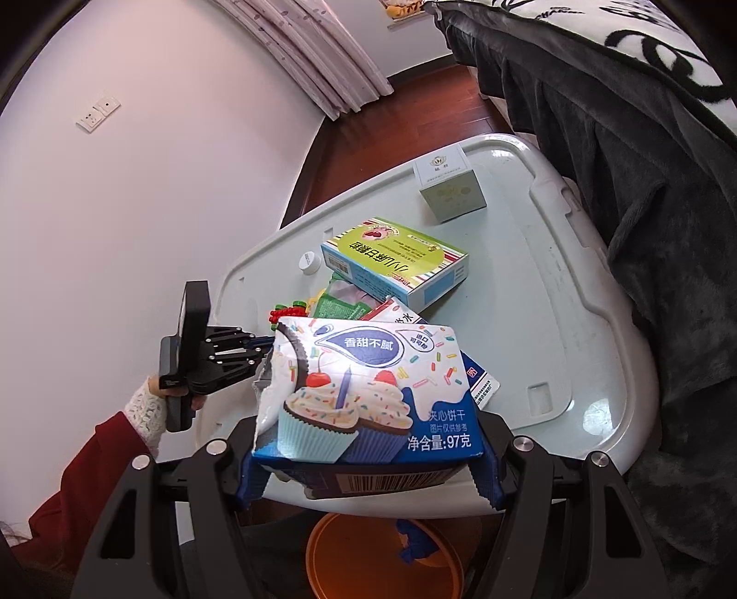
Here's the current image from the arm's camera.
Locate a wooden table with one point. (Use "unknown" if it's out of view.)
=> unknown
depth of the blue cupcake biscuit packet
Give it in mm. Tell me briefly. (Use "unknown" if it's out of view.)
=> Around 87 mm.
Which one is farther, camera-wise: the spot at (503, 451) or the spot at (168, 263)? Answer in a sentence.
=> That's the spot at (168, 263).
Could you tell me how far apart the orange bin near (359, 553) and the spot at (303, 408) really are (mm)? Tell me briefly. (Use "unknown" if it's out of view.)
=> Just about 505 mm.
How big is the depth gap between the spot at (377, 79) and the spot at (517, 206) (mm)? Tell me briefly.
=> 996 mm more distance.
